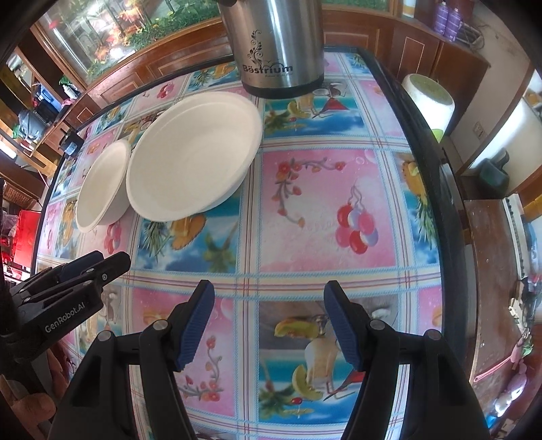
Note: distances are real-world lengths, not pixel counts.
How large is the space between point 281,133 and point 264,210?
9.7 cm

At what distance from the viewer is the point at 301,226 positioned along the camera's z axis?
0.184m

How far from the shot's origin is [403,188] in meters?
0.177

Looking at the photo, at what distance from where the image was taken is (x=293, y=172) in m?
0.202

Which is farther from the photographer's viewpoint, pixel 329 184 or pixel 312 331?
pixel 329 184

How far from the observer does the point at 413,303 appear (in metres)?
0.144

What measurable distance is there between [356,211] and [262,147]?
12.1cm

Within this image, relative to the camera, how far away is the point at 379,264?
0.528ft

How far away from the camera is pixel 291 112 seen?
23.0cm

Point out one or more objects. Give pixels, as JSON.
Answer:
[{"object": "tall steel flask", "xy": [274, 44]}, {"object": "white tub", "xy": [428, 98]}]

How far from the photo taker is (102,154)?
215 mm

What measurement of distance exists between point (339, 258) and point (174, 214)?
13.9cm

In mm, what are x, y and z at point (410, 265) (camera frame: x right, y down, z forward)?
(127, 33, 155)

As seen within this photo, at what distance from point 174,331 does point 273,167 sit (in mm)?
177

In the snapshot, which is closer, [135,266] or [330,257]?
[330,257]

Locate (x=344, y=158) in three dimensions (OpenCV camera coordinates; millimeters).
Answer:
(78, -73, 198)

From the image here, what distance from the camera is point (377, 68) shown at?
0.775ft
